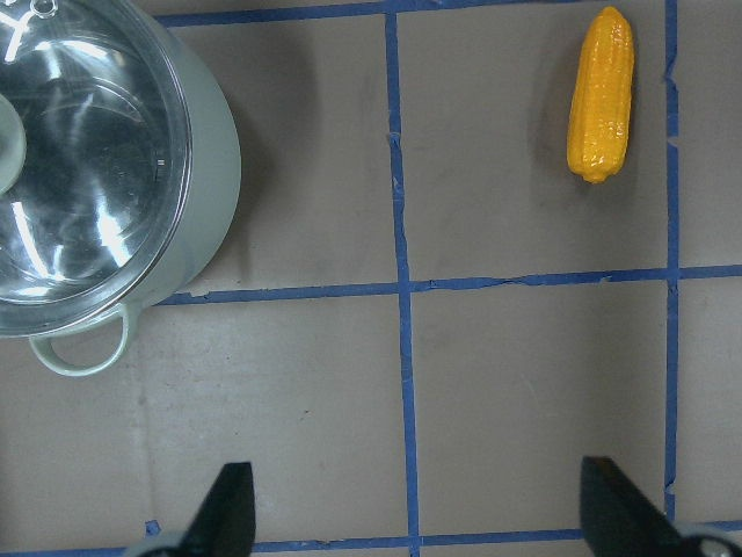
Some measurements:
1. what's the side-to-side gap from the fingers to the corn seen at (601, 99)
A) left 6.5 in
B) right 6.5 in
B) right 6.5 in
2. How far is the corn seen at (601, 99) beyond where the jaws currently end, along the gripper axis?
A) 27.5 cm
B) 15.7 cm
A) 27.5 cm
